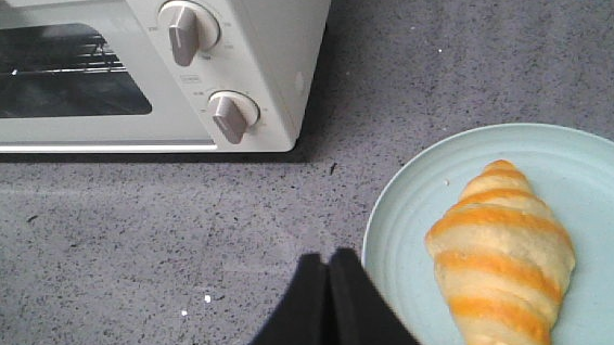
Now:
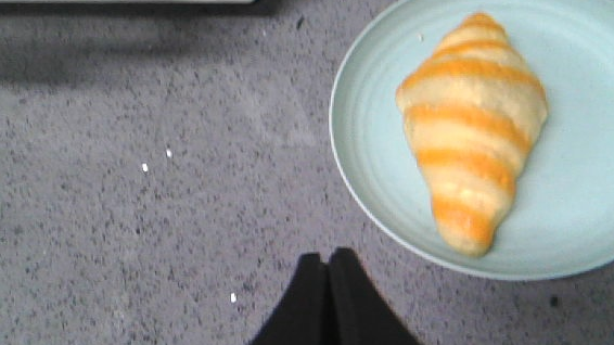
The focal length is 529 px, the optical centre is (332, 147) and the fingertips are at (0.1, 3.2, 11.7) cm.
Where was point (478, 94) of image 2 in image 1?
[505, 243]
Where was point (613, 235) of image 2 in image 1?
out of view
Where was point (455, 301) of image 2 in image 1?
out of view
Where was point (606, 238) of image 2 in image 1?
out of view
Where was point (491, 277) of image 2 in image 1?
out of view
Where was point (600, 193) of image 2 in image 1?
out of view
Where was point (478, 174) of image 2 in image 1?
[512, 326]
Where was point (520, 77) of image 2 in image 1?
[544, 225]
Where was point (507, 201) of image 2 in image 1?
out of view
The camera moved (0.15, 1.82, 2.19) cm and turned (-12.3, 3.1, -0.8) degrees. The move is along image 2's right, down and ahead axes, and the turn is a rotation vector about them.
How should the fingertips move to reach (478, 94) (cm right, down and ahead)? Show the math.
Same point in image 1: (505, 243)
Lens distortion: small
Without the rotation = (505, 243) rotated by (12.3, -3.1, 0.8) degrees = (471, 130)
Disparity in y = 130 - 94 = 36 px
Pixels from centre = 130 - 147 = -17 px
Depth = (focal length * move down - pixels from centre * move ahead) / disparity = (529 * 1.82 - (-17) * 2.19) / 36 = (962.78 - (-37.23)) / 36 = 1000.01 / 36 = 27.8 cm
Right of the camera = (x - centre x) * depth / focal length = (478 - 332) * 27.8 / 529 = 7.7 cm
Down from the camera = (y - centre y) * depth / focal length = (94 - 147) * 27.8 / 529 = -2.8 cm
Offset = (right, down, depth) - fingertips = (7.7, -2.8, 27.8) - (0.1, 3.2, 11.7) = (7.6, -6.0, 16.1) cm
Between the fingers? no
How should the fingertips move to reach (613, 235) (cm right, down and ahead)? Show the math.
Same point in image 1: out of view, so can't triangulate
Depth by eye ≈ 27.8 cm
Right of the camera ≈ 14.6 cm
Down from the camera ≈ 4.6 cm
Offset = (right, down, depth) - fingertips = (14.6, 4.6, 27.8) - (0.1, 3.2, 11.7) = (14.5, 1.4, 16.1) cm
Between the fingers? no
